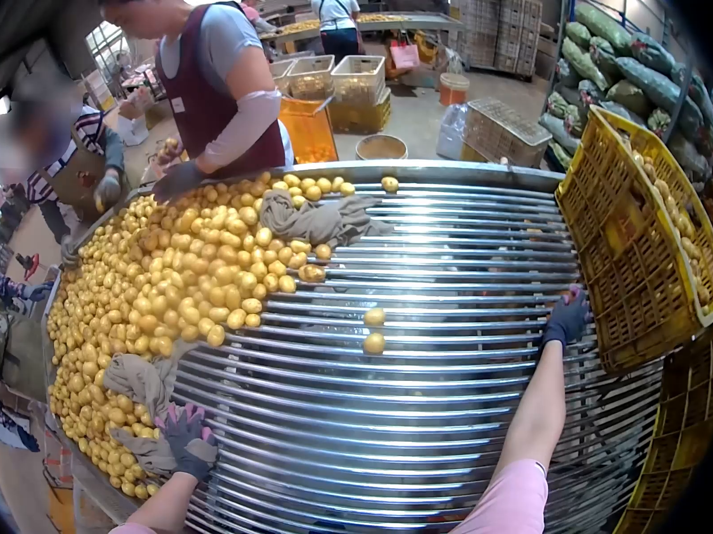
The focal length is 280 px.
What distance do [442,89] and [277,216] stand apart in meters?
2.654

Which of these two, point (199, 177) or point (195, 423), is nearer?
point (195, 423)

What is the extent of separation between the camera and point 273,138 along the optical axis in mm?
696

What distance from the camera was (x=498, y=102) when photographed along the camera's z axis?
140.8 centimetres

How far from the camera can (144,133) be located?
8.134 feet

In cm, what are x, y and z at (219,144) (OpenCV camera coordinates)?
(-32.9, -29.9, 56.1)

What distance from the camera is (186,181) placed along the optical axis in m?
0.596

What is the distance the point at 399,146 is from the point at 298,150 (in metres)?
0.609

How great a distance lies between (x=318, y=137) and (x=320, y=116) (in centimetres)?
18.4

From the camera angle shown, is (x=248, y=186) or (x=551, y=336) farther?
(x=248, y=186)

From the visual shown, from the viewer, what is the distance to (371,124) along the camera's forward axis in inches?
81.61

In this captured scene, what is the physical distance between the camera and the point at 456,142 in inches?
69.96

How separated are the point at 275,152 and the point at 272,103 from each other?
0.636 ft

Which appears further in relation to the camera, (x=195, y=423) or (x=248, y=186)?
(x=248, y=186)

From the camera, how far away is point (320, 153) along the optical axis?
1558mm

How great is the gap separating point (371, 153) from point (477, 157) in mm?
793

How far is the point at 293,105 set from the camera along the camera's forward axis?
1.327m

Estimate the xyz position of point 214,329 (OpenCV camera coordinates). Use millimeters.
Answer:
(-290, 132, 501)

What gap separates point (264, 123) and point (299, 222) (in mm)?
263

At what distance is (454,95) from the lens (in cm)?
222.5

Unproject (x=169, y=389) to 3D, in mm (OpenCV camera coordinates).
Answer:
(-411, 282, 464)
